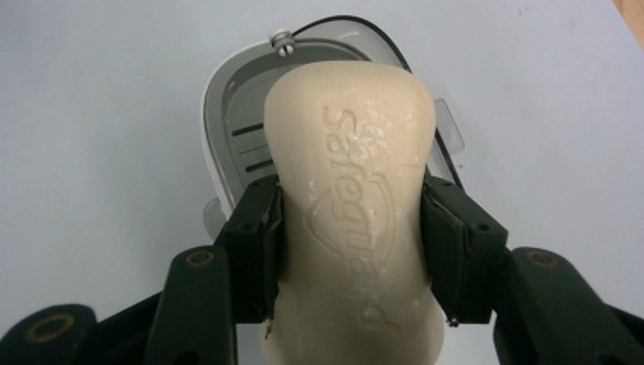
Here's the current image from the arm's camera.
Q1. What's the depth to the surface at column 559, row 190, in cm? Tell me briefly.
A1. Approximately 18.0 centimetres.

Q2. Distance of the surface at column 38, row 32 relative to the surface at column 559, row 190, in cm? Tell me briefly.
A2. ~29.8 centimetres

Q3. How far does the surface at column 186, row 219 sit from the surface at column 58, row 187, in cm? Tell me briefly.
A3. approx 6.9 centimetres

Q4. please estimate depth for the surface at column 186, row 219
In cm, please. Tell me briefly.
A4. 17.0 centimetres or so.

Q5. Is the surface at column 61, row 215 in excess of 9.6 centimetres from the lens?
A5. Yes.

Q6. I need the actual distance from the surface at column 239, row 38 to the surface at column 61, row 215, not the on-screen one. In cm, please. Tell me briefly.
A6. Around 13.2 centimetres.

